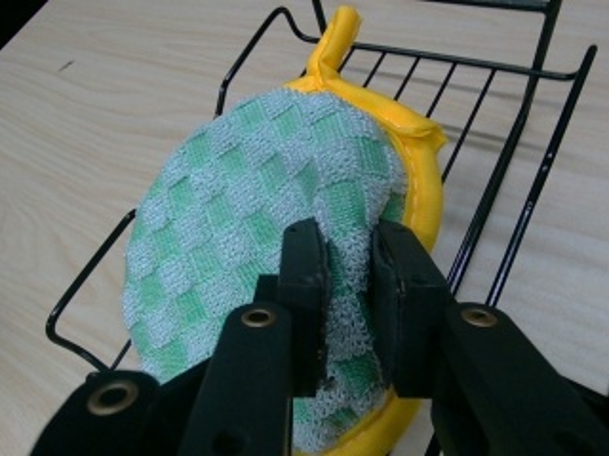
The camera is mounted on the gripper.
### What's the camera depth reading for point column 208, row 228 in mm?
~131 mm

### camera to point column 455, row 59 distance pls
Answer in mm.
~196 mm

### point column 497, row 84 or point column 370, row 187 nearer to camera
point column 370, row 187

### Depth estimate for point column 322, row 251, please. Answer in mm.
~89 mm

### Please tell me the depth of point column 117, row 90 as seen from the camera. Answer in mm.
~318 mm

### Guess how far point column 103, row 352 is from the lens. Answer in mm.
~215 mm

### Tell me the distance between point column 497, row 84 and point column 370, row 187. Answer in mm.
~163 mm

